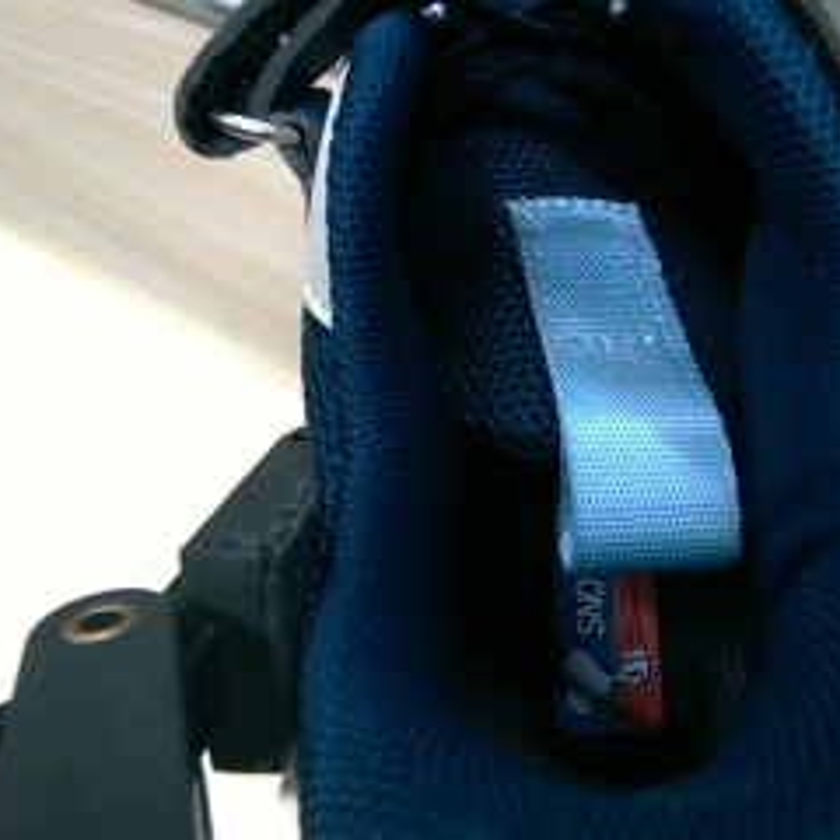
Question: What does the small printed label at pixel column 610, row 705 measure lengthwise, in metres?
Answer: roughly 0.017 metres

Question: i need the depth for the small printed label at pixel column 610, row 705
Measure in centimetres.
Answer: roughly 8.1 centimetres

